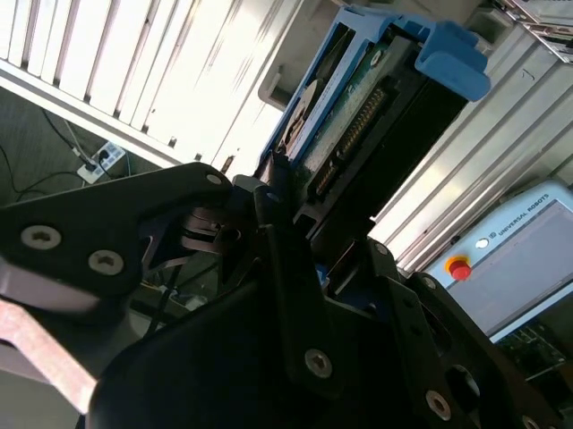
**Checking: how far is the point at (448, 101) from the point at (126, 213) (centimetres)? Return JSON.**
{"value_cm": 9.1}

**Would the point at (448, 101) be more than 20 centimeters from the camera in this shot? Return JSON.**
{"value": false}

**What depth would a depth sensor at the camera report for the point at (389, 167) (centimetres)? Return JSON.**
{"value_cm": 11.2}

**Which is further into the scene, the point at (560, 272) or the point at (126, 213)? Return JSON.**
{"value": "point at (560, 272)"}

**How far are the point at (560, 272) and the point at (423, 331) from each other (centimetres)? Return JSON.**
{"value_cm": 61.9}

